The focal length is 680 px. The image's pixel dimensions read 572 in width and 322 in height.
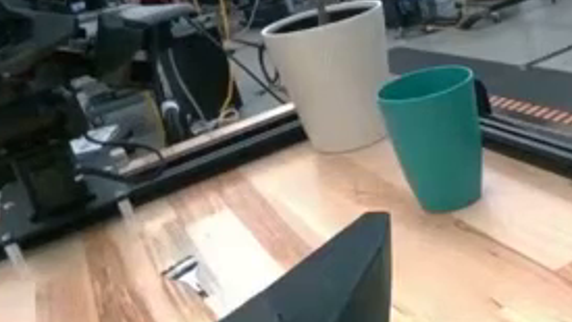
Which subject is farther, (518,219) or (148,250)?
(148,250)

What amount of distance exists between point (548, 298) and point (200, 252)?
30.8 cm

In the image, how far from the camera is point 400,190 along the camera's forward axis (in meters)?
0.587

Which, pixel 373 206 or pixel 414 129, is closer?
pixel 414 129

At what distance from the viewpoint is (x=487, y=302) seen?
1.328ft

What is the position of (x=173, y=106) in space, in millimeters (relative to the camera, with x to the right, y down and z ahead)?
(-107, -55, 703)

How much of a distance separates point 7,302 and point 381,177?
0.334 metres

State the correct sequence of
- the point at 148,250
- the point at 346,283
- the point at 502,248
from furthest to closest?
the point at 148,250 → the point at 502,248 → the point at 346,283

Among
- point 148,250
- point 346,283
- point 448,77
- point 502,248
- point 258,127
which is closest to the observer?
point 346,283

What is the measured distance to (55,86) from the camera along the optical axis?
665mm

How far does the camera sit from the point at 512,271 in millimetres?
424

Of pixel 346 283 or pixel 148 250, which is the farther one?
pixel 148 250

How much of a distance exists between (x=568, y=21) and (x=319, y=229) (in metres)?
3.581

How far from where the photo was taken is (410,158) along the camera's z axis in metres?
0.520

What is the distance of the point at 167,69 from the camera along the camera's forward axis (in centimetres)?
66.9

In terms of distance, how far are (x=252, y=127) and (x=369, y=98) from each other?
16.4 centimetres

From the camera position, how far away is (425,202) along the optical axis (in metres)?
0.535

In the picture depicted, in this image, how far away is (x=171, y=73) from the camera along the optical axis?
2.207 ft

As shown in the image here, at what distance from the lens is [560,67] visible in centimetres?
312.0

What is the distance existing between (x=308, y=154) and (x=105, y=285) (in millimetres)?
243

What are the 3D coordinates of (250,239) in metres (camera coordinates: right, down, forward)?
(-0.026, 0.066, 0.591)

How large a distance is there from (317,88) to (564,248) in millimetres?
345

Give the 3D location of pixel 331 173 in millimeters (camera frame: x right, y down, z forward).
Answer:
(47, 12, 664)
